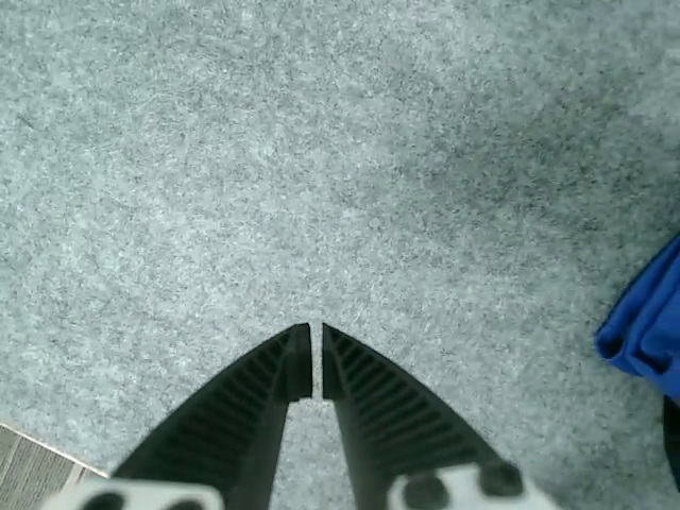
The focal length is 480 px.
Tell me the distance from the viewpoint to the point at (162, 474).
79 millimetres, roughly.
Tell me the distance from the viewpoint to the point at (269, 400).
102 millimetres, roughly.
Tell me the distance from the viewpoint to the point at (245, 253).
229 millimetres, roughly.
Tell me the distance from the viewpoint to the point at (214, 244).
229 millimetres, roughly.
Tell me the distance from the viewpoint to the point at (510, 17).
199 millimetres, roughly.
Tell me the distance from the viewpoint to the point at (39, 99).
216 millimetres, roughly.
